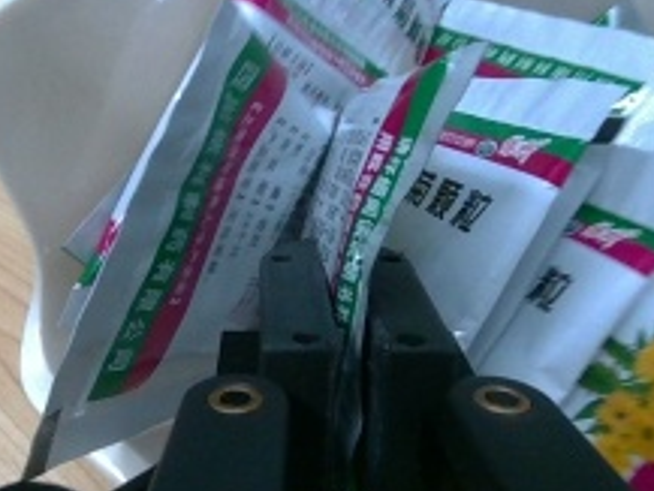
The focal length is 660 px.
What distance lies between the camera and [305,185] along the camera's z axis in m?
0.123

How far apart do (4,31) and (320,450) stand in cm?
7.1

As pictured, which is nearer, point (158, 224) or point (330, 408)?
point (330, 408)

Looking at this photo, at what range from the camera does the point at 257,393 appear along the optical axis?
72 mm

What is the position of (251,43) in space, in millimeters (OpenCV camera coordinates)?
(-13, -35, 115)

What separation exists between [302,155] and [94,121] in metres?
0.037

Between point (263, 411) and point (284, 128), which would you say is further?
point (284, 128)

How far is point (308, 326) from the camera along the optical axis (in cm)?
8.2

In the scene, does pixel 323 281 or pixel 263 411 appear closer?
pixel 263 411

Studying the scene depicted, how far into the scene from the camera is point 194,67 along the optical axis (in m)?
0.109

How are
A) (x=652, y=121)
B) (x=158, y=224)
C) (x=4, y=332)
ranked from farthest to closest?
(x=4, y=332) > (x=652, y=121) > (x=158, y=224)

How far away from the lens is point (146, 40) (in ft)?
0.358

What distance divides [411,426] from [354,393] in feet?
0.033

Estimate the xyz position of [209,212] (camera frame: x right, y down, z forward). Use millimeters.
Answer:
(-21, -6, 118)

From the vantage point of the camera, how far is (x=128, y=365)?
113 millimetres

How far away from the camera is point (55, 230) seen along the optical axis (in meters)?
0.110

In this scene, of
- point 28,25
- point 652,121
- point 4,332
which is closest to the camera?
point 28,25

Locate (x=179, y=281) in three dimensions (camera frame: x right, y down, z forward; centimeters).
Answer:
(-2.7, 0.7, 11.8)

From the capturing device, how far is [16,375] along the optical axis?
0.174 m

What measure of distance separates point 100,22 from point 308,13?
4.2cm

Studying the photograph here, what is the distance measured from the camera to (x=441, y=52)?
177mm

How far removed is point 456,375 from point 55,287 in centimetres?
7.4
